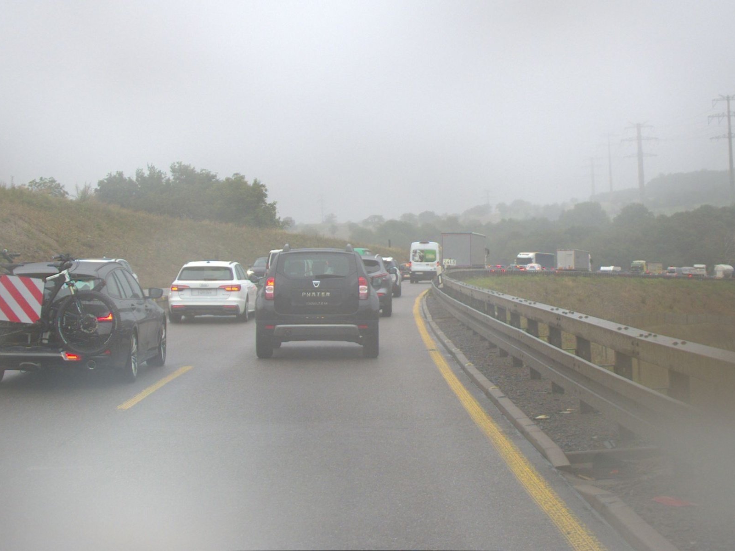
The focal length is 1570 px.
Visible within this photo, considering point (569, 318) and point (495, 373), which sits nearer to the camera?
point (569, 318)

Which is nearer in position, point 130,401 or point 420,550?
point 420,550

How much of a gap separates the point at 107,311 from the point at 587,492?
8049 millimetres

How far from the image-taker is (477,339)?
26.7 m

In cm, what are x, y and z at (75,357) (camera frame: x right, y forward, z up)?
(-308, 1655, -86)

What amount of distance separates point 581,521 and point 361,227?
13.3m

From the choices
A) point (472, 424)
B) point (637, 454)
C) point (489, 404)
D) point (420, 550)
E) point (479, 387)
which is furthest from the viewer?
point (479, 387)

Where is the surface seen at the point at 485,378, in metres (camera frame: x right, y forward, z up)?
(1.40, 18.70, -1.22)

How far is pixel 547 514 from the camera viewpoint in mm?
9280

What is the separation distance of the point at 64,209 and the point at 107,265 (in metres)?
2.26

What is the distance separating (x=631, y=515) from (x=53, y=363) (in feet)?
30.2

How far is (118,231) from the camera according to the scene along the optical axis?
17.3m

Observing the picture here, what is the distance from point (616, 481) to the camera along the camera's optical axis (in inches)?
429

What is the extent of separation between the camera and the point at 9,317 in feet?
54.4

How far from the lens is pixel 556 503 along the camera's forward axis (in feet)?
31.9

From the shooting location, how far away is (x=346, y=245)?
2205 cm

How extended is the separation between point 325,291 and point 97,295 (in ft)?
19.2

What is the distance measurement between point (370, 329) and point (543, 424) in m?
8.57

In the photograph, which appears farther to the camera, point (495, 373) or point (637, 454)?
point (495, 373)

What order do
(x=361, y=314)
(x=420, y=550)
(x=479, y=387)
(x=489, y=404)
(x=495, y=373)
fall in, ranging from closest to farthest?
(x=420, y=550) < (x=489, y=404) < (x=479, y=387) < (x=495, y=373) < (x=361, y=314)

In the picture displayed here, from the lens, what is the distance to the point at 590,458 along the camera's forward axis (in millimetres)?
11336

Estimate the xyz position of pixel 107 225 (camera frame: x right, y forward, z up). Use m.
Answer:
(-2.77, 16.77, 0.53)

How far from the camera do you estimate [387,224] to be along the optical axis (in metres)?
22.0
